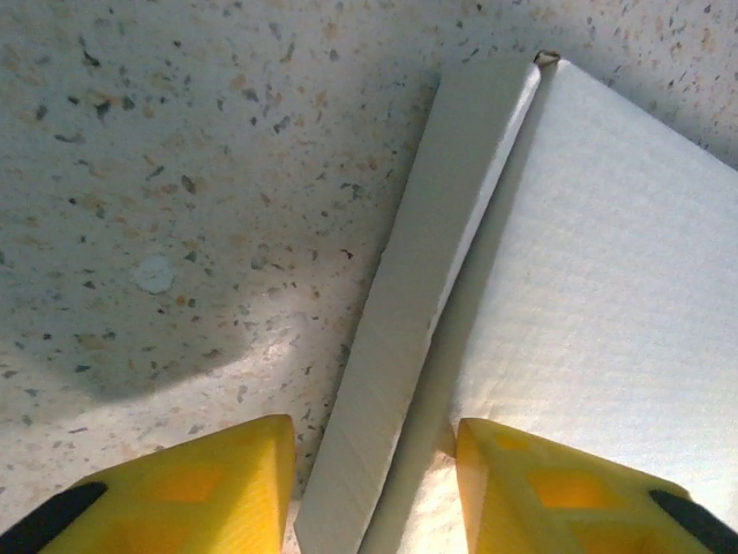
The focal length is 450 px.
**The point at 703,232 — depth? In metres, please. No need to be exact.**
0.12 m.

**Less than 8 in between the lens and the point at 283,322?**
Yes.

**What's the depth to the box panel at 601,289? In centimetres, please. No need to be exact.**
11 cm.

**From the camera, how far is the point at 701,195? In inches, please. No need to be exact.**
5 in.

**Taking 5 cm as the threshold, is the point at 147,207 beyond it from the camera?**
Yes.

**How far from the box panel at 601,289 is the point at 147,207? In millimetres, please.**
101 mm.

